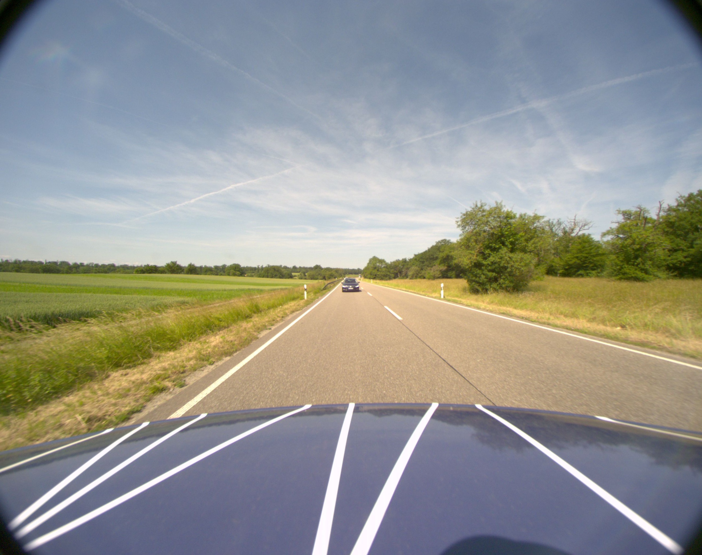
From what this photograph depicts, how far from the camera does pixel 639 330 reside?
695 cm

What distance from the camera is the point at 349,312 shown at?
1172 centimetres

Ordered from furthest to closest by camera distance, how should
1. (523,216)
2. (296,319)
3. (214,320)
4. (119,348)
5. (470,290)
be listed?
(470,290) > (523,216) > (296,319) > (214,320) > (119,348)

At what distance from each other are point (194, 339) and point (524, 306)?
1401 cm

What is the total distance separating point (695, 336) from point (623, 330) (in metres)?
1.30

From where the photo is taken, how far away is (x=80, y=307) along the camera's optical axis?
45.1 feet

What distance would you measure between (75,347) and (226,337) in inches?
118

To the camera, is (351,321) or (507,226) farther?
(507,226)

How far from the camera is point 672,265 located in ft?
131

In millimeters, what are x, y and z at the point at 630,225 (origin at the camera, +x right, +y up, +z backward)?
(32150, 6329, -28509)

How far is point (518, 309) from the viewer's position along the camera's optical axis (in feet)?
39.5

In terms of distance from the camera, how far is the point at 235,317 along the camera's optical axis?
392 inches

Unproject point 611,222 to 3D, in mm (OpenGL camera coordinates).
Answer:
(39957, 8830, -38042)

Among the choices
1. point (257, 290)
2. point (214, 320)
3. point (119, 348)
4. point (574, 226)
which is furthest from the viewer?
point (574, 226)

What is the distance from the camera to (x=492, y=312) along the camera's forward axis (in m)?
10.7

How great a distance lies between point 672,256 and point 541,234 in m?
34.9

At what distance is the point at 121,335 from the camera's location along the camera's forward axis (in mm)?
5621

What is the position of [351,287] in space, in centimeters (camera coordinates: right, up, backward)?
(-11, -72, -2560)

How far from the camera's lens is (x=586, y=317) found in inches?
345

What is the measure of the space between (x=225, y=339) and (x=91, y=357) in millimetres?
2862

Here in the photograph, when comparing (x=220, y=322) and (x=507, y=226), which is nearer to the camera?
(x=220, y=322)

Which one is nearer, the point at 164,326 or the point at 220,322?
the point at 164,326

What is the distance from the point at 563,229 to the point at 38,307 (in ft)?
327
